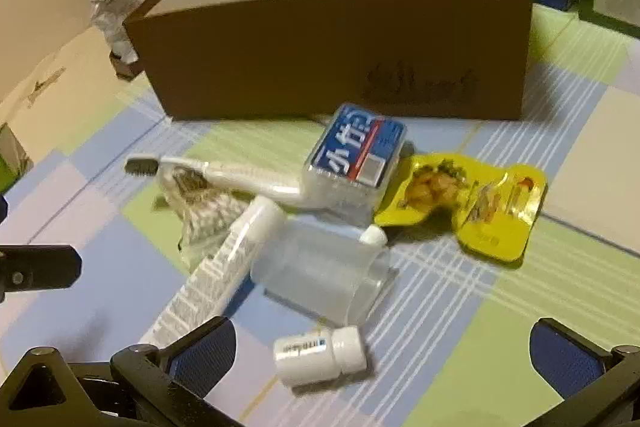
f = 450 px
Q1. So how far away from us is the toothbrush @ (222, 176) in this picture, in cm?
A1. About 30.8 cm.

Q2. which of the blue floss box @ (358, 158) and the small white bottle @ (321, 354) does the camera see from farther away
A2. Looks like the blue floss box.

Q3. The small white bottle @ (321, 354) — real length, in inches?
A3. 1.9 in, roughly.

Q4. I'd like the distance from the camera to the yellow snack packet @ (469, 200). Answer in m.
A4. 0.286 m, roughly.

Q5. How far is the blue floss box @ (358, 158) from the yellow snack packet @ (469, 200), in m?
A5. Looks like 0.077 m.

